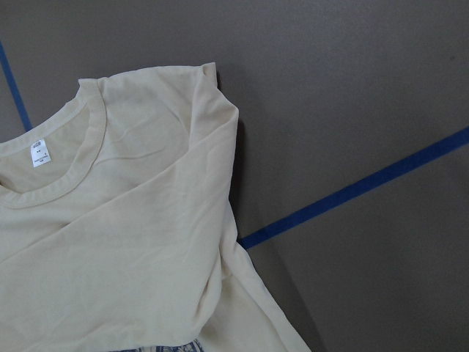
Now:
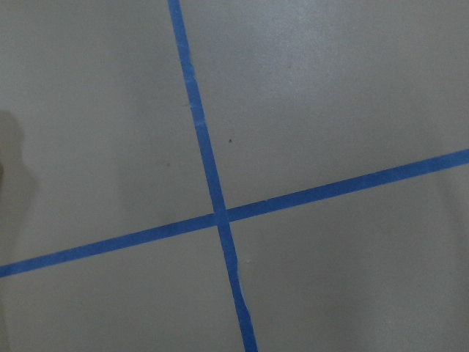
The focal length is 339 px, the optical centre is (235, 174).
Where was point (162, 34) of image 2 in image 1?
out of view
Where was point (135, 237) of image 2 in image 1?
[431, 151]
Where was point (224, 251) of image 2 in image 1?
out of view
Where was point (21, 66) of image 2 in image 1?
[230, 14]
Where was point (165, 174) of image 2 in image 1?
[448, 70]
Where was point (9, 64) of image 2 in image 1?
[215, 17]
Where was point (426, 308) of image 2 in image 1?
out of view
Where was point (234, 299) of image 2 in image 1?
out of view
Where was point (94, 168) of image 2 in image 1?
[352, 91]
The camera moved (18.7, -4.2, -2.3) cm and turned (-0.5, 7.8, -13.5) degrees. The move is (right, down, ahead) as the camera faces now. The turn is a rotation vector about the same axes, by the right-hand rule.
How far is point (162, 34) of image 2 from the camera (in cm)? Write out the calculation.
Match in image 1: out of view, so can't triangulate
Depth by eye ≈ 29.0 cm
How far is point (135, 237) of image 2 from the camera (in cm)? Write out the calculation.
Match in image 1: (431, 151)
Lens distortion: small
With the camera's turn undone = (431, 151) rotated by (0.5, -7.8, 13.5) degrees = (374, 188)
Disparity in x = 374 - 135 = 239 px
Pixels from centre = 374 - 235 = 139 px
Depth = (focal length × move right - pixels from centre × move ahead) / disparity = (339 × 18.7 - 139 × (-2.3)) / 239 = (6339.3 - (-319.7)) / 239 = 6659 / 239 = 27.9 cm
